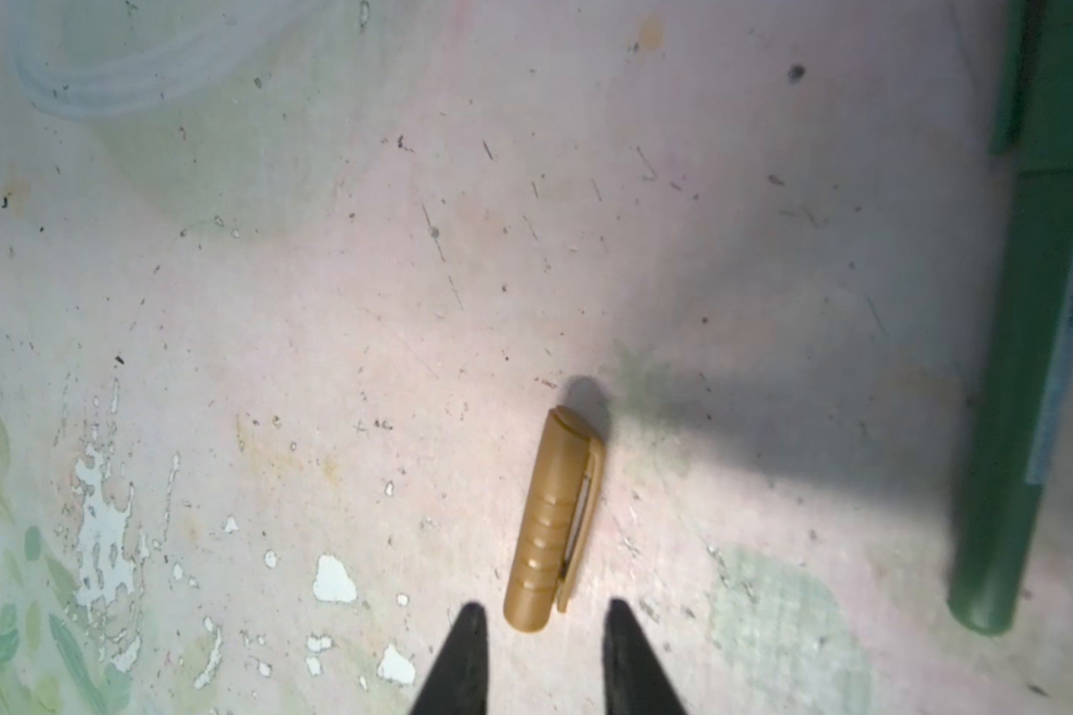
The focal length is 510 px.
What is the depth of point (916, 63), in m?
0.098
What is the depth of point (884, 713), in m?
0.115
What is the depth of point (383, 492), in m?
0.169
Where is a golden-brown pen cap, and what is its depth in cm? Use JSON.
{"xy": [568, 454], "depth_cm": 12.7}
